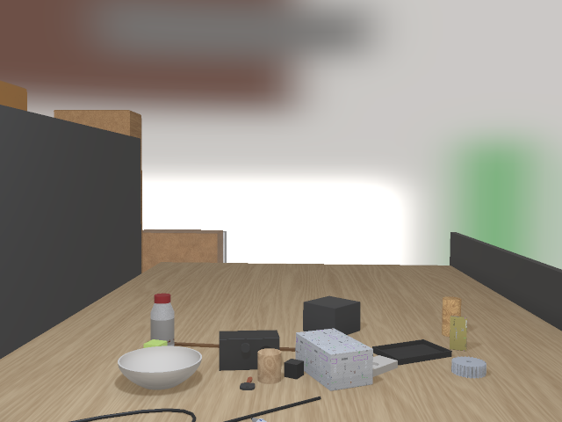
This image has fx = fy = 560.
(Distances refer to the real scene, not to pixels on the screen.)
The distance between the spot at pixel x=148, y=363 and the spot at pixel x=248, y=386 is 0.176 meters.
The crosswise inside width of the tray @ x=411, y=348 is 0.073 meters.
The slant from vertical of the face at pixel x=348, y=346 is 90 deg.
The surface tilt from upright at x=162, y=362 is 46 deg.
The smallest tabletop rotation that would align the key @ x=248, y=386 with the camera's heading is 4 deg.
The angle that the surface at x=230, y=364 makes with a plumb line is 0 deg.
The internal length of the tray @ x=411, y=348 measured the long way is 0.112 meters.
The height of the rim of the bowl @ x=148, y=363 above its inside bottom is 0.036 meters.
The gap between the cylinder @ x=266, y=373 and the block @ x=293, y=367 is 0.008 meters.
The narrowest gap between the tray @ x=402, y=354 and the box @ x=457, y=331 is 0.026 meters.
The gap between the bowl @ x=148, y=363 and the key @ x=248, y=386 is 0.069 meters.
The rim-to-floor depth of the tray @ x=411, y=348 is 0.008 meters.
